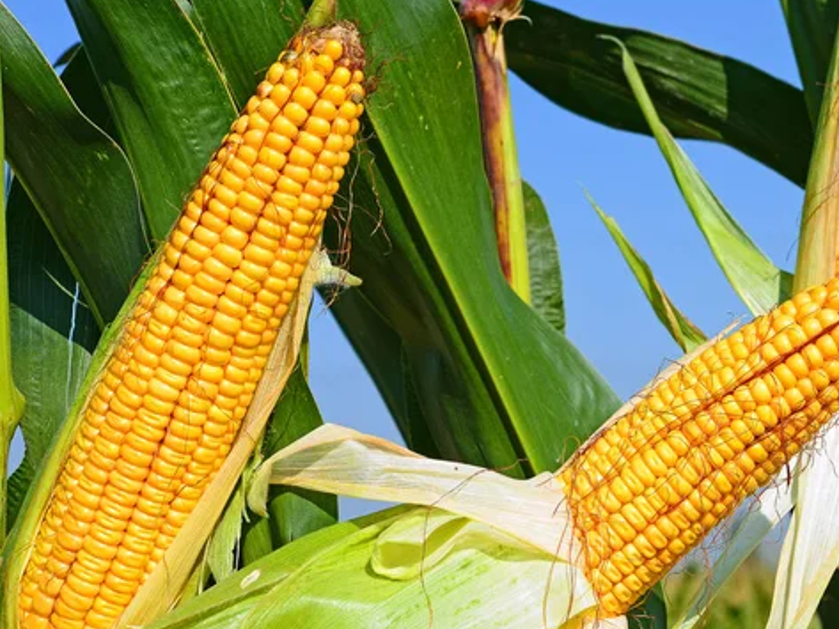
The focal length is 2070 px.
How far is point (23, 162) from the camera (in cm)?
67.3
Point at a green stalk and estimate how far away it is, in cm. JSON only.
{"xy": [501, 156], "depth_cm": 71.4}
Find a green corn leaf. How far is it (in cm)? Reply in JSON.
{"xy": [669, 82], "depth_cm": 85.0}
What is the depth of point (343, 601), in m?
0.576
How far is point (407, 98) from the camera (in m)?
0.663
